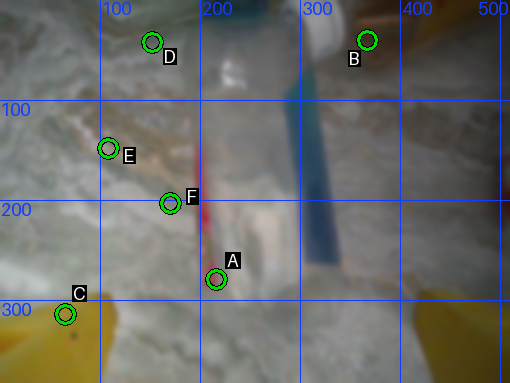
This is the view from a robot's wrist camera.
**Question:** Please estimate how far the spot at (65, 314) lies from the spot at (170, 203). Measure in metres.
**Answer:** About 0.084 m

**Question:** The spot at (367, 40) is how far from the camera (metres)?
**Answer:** About 0.153 m

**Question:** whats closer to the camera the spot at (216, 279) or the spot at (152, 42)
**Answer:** The spot at (216, 279)

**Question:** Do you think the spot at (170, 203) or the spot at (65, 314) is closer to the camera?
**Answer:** The spot at (65, 314)

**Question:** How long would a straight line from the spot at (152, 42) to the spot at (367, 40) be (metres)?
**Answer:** About 0.113 m

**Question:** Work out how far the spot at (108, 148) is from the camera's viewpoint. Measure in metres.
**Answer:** About 0.156 m

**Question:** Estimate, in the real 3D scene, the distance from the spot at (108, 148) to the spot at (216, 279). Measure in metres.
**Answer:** About 0.096 m

